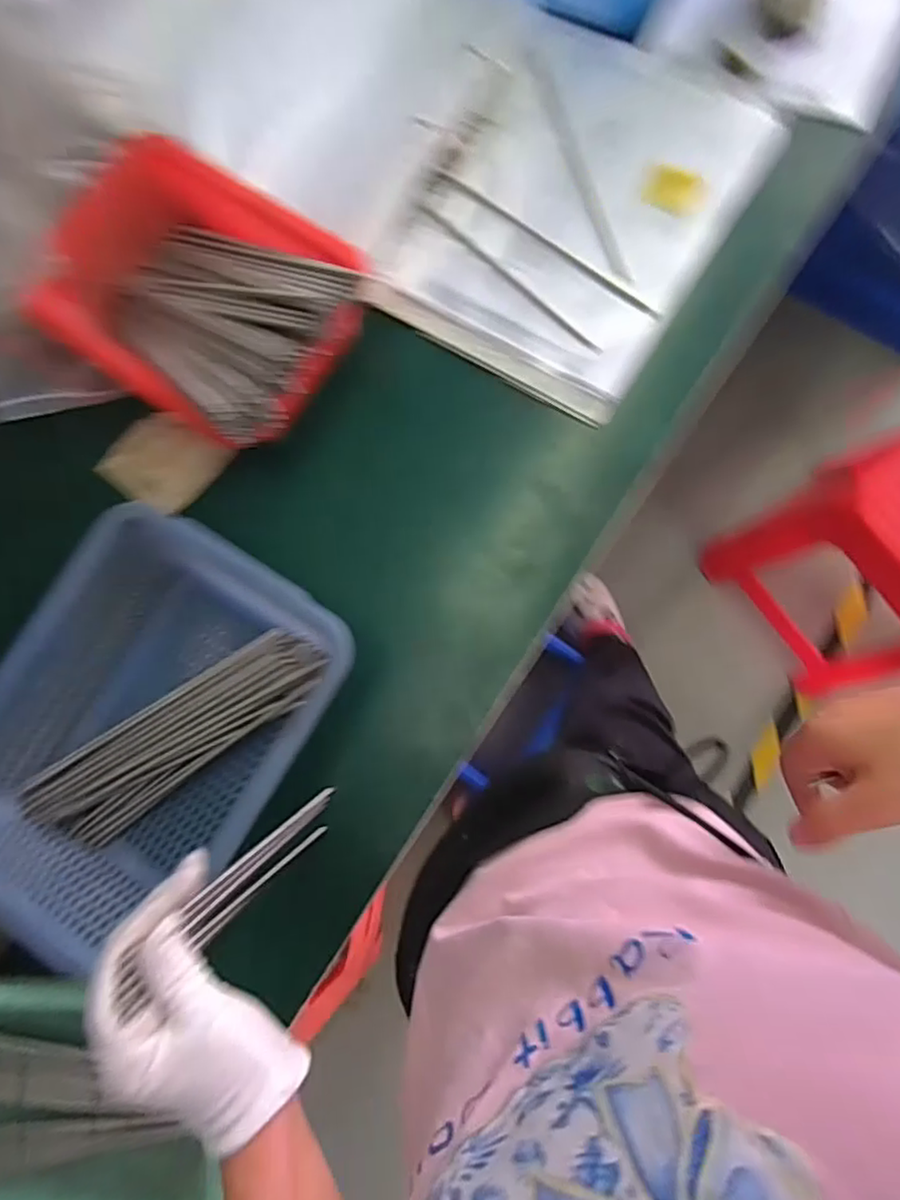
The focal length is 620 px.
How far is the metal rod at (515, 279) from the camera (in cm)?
56.7
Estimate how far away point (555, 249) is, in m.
0.56
